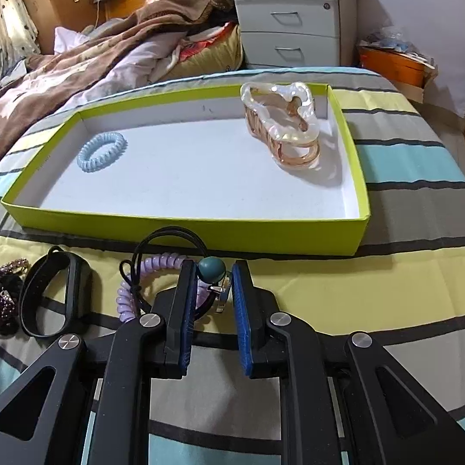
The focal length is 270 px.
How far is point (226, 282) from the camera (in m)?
0.120
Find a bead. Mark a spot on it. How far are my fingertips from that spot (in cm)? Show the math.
Where the fingertips would meet: at (214, 275), depth: about 12.9 cm
Bead: at (210, 267), depth: about 11.7 cm
Forward = object depth - fingertip depth = 11.7 - 12.9 = -1.2 cm
Right of the fingertips: about -0.2 cm
Down from the fingertips: about -0.7 cm
Straight-line distance = sqrt(forward^2 + right^2 + down^2) = sqrt((-1.2)^2 + (-0.2)^2 + (-0.7)^2) = 1.4 cm
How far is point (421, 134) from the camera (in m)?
0.182
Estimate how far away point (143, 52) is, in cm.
70.2
